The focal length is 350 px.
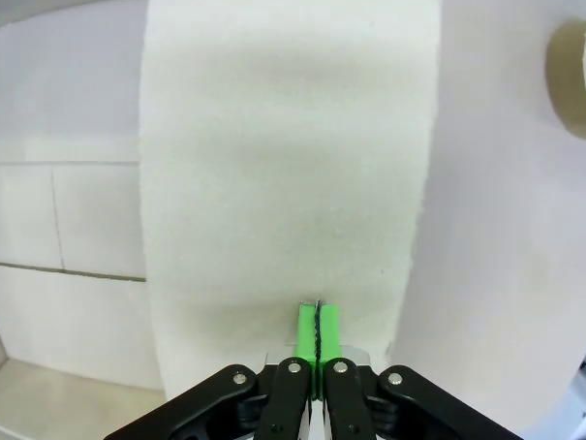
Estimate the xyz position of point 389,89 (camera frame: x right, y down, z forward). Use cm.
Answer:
(3.5, -4.8, 11.9)

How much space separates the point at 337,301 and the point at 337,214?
3.8 cm

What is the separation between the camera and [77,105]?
0.221 m

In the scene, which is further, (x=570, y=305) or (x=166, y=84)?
(x=570, y=305)

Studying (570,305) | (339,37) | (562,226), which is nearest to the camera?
(339,37)

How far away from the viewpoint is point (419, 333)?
28.8 cm

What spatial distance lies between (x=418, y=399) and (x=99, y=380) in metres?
0.331

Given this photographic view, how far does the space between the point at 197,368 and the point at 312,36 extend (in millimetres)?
151

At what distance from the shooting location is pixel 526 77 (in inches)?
8.88

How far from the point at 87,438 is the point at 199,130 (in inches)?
11.07

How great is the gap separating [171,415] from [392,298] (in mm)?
99

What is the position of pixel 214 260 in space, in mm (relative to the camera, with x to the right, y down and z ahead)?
(-31, 16, 136)

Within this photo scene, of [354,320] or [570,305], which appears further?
[570,305]

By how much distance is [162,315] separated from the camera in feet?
0.473

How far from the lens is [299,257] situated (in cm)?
13.6

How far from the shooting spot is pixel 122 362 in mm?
286

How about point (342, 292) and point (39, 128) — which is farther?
point (39, 128)

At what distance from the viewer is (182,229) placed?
132mm

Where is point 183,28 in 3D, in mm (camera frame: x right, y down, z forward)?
(-39, -69, 109)

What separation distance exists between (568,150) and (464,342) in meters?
0.207

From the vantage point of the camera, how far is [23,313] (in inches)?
10.56

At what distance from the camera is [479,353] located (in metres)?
0.300

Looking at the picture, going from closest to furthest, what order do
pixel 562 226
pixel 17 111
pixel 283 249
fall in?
1. pixel 283 249
2. pixel 17 111
3. pixel 562 226
